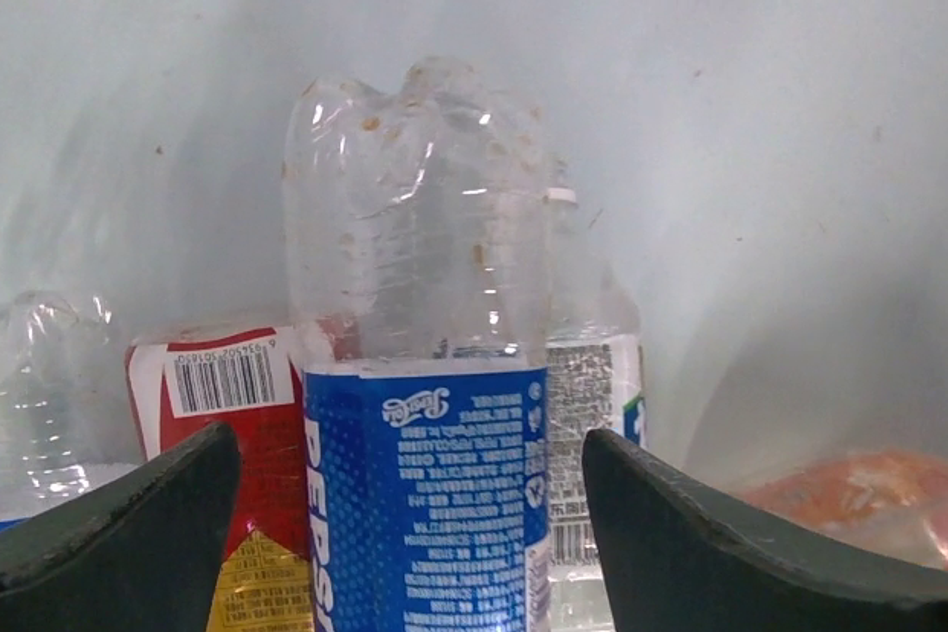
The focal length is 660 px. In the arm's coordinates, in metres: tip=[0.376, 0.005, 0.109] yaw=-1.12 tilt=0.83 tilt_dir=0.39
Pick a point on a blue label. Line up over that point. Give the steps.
Blue label: pixel (426, 443)
Going straight down, the gripper lands at: (404, 445)
Offset right in the picture: about 0.004 m
Offset up in the picture: about 0.002 m
Picture right, in the arm's axes = (cos(yaw), sin(yaw)) = (cos(-1.12), sin(-1.12)) = (0.436, -0.900)
Picture up, in the arm's axes = (-sin(yaw), cos(yaw)) = (0.900, 0.436)
Move = offset right * picture right + offset up * picture up = 0.004 * (0.436, -0.900) + 0.002 * (0.900, 0.436) = (0.004, -0.003) m
Target = tip + move = (0.376, 0.005) + (0.004, -0.003) = (0.380, 0.002) m
Distance to move = sqrt(0.004^2 + (-0.003)^2) = 0.005 m
Lined up already (within 0.02 m)? 0.005 < 0.02, so yes
